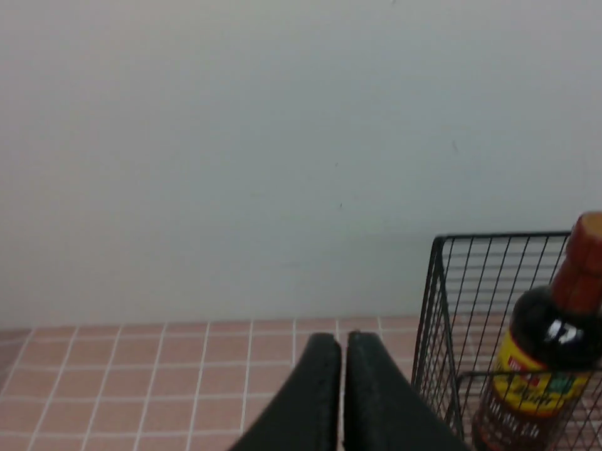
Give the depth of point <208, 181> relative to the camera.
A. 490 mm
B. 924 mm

A. 490 mm

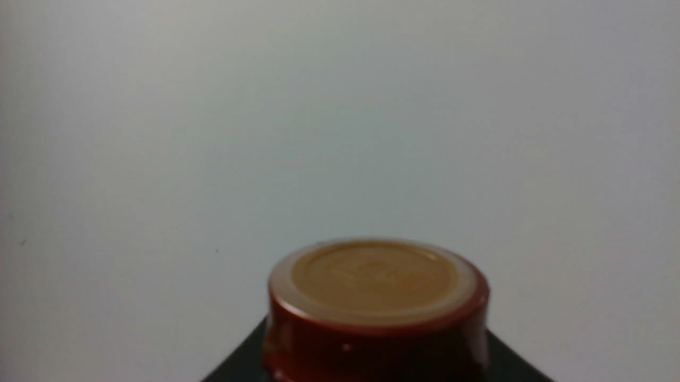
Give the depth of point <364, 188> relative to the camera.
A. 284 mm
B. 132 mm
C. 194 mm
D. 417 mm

D. 417 mm

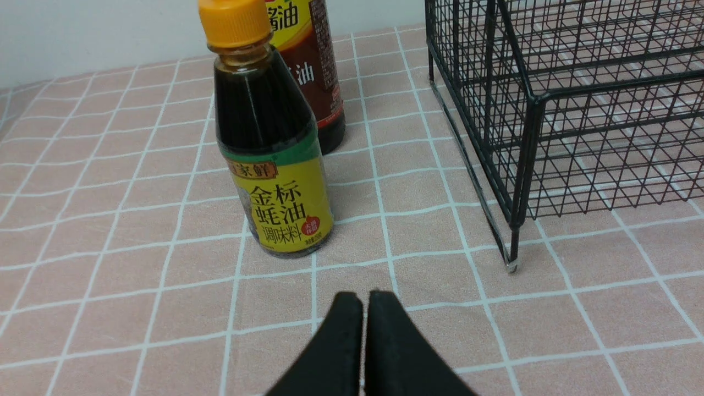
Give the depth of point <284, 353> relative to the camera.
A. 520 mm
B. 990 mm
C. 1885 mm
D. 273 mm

D. 273 mm

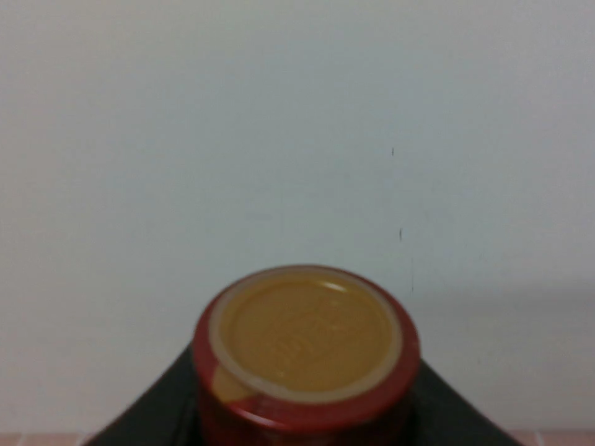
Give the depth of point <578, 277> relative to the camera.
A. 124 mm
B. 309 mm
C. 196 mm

B. 309 mm

